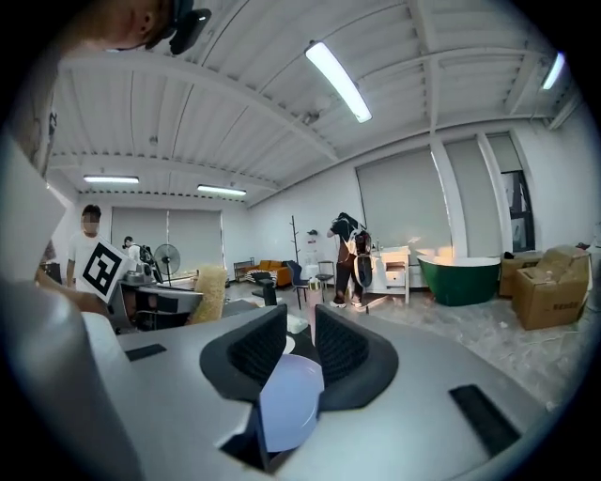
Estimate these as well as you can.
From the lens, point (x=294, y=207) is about 380 cm away.
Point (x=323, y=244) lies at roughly 323 cm from the camera.
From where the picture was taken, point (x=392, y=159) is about 231 cm away.
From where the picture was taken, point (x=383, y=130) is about 198 cm away.
